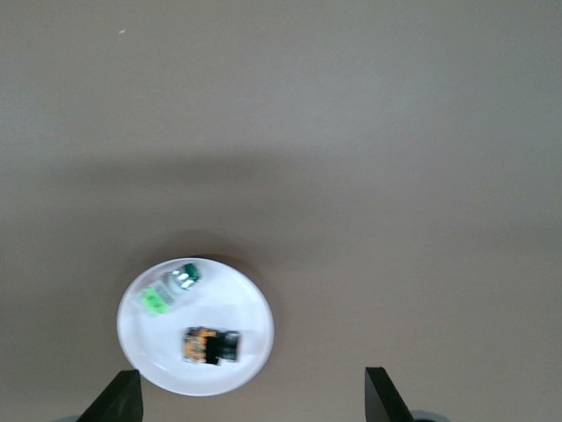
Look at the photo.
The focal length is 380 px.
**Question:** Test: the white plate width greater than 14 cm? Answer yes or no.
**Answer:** yes

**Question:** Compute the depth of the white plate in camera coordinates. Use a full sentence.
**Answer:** Seen from the camera, the white plate lies at a depth of 46.5 cm.

